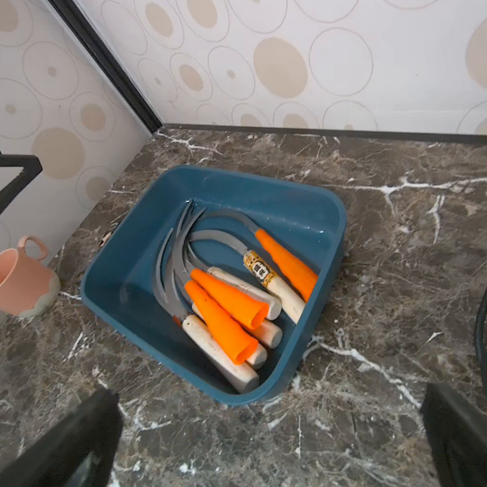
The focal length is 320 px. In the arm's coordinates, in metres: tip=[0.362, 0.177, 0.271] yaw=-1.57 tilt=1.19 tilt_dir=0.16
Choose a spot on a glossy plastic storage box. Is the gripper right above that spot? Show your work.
Glossy plastic storage box: at (262, 200)
Spot straight below the gripper: (375, 472)
Gap right in the picture ≈ -0.101 m
Gap up in the picture ≈ 0.304 m
Picture right, in the arm's axes = (cos(yaw), sin(yaw)) = (cos(-1.57), sin(-1.57)) = (0.001, -1.000)
Picture up, in the arm's axes = (-sin(yaw), cos(yaw)) = (1.000, 0.001)
Move = gap right × picture right + gap up × picture up = -0.101 × (0.001, -1.000) + 0.304 × (1.000, 0.001) = (0.304, 0.101) m
Goal = tip + move = (0.362, 0.177) + (0.304, 0.101) = (0.666, 0.278) m
Distance to move = √(0.304² + 0.101²) = 0.320 m
Lined up (within 0.02 m)? 0.320 ≥ 0.02, so no
